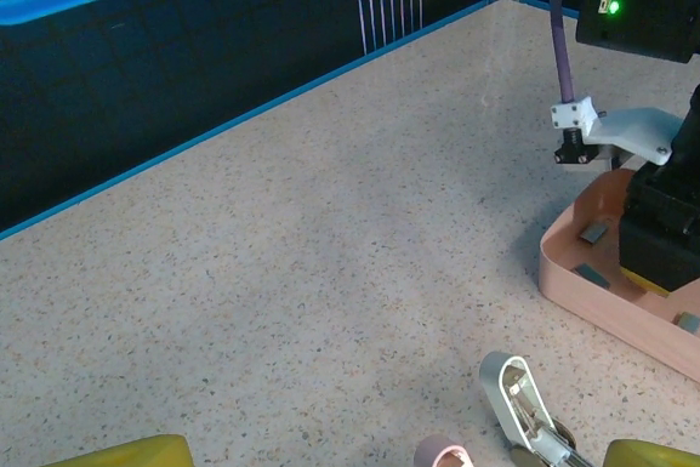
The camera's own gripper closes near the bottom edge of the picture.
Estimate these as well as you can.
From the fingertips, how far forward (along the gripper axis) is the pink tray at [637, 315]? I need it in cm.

18.6 cm more.

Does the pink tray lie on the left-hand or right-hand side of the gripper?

My answer: right.

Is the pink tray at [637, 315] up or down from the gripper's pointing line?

It's down.

